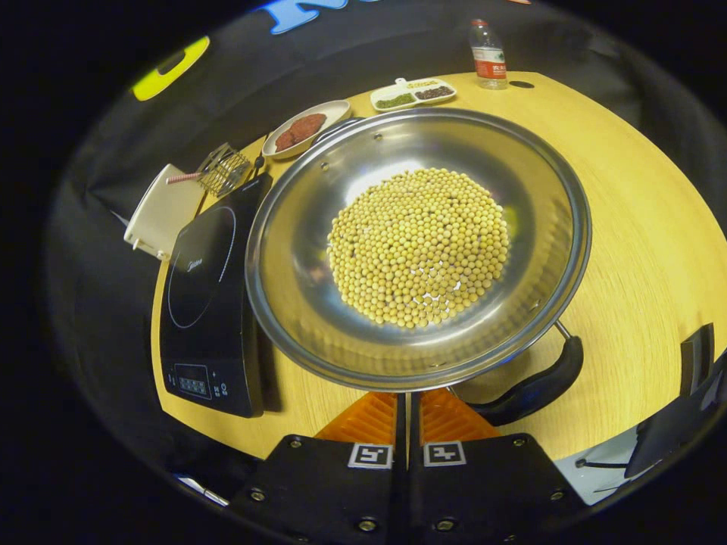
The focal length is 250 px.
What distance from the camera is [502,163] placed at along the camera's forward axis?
0.16 metres

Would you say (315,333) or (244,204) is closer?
(315,333)

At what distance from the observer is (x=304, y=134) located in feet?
1.31

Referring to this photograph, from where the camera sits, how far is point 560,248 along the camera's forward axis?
10.8cm

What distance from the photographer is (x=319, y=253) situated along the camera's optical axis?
0.22 metres

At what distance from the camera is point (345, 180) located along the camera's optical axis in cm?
22.6

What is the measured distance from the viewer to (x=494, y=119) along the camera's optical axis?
0.14 metres

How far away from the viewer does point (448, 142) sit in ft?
0.60

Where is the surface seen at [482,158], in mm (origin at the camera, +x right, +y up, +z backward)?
(98, 114, -169)

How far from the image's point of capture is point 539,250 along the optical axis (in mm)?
128

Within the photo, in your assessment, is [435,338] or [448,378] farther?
[435,338]

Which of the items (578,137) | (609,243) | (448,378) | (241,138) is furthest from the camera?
(241,138)

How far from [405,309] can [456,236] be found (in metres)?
0.07

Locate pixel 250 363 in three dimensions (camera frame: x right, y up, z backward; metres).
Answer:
(-0.106, -0.090, -0.189)

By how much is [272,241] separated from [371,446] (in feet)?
0.62

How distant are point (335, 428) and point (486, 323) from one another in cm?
11.4

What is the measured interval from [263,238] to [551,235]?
0.22 m

